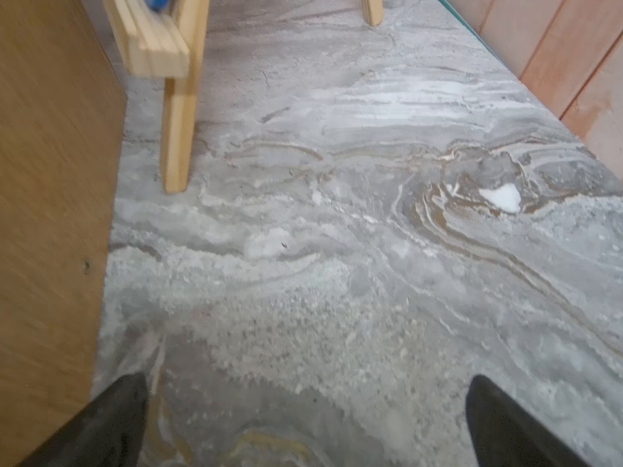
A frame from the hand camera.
How far does the TCP still need to travel forward to reach the level of the point at (175, 28)? -> 10.1 centimeters
how much do we translate the arm in the plane normal to the approach direction to target the point at (175, 28) -> left by 5.9 centimeters and up by 8.3 centimeters
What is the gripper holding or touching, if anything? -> Nothing that can be seen.
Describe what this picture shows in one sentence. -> A grey, marble-patterned surface with part of a light wooden stand at the top left, a brown wooden panel on the left, pinkish wooden boards at the top right, and two dark gripper fingertips at the bottom.
